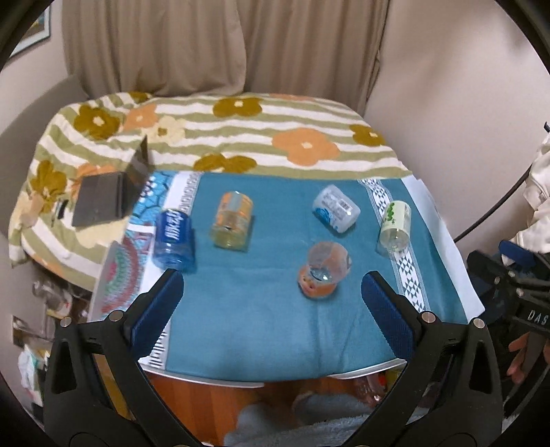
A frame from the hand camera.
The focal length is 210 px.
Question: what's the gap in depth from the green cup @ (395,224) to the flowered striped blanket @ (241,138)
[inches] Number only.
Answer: 20.9

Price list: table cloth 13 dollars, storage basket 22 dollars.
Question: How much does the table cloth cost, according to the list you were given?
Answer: 13 dollars

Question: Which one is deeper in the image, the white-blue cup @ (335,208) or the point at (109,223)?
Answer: point at (109,223)

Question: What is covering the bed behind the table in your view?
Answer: It is a striped blanket with large flowers on it.

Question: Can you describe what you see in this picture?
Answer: Black gripper parts reach over a table with a blue cloth holding several small colored objects, with a bed and curtains behind it.

